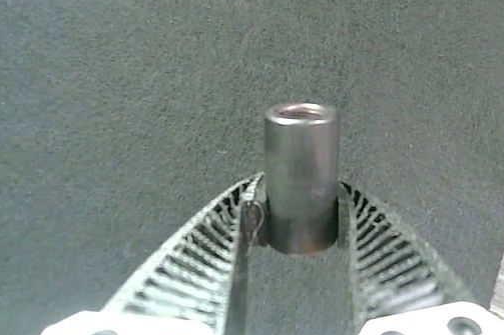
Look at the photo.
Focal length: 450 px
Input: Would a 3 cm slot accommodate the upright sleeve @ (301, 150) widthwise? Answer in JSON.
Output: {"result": true}
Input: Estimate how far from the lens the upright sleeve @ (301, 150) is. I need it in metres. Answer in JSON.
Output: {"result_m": 0.11}
